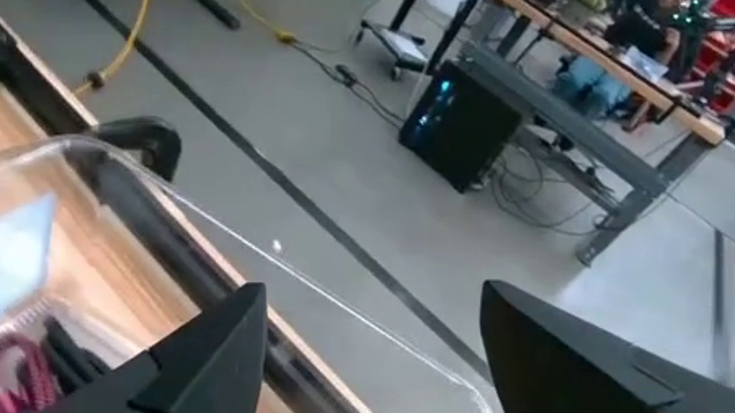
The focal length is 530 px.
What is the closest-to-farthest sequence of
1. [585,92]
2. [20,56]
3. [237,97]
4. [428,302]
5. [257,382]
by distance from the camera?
[257,382] < [20,56] < [428,302] < [237,97] < [585,92]

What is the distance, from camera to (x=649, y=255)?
3154 mm

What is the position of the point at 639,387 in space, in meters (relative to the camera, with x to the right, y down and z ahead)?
(0.033, 0.022, 0.066)

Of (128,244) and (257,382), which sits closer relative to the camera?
(257,382)

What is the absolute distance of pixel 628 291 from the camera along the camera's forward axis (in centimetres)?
267.1

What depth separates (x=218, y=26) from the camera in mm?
2609

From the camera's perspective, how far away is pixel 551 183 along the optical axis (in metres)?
3.305

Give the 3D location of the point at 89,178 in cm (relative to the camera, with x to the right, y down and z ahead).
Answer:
(-17.9, -1.8, 32.7)

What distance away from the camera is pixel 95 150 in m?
0.329

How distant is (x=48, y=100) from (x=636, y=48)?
2658 mm

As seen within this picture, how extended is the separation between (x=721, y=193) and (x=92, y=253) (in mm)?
5169

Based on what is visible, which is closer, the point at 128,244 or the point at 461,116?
the point at 128,244

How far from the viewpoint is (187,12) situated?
256.9cm

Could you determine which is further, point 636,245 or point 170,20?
point 636,245

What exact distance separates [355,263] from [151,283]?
1.510m

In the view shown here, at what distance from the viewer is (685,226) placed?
3.796 m

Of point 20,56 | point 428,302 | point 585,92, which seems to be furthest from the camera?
point 585,92

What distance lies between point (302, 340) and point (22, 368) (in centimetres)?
14.4

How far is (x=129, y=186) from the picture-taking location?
32.6 centimetres

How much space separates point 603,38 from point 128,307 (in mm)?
2658

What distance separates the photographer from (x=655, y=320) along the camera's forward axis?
2.572m

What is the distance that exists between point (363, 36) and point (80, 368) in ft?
11.884

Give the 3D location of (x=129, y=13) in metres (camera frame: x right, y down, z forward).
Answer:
(-1.062, -0.861, 2.284)
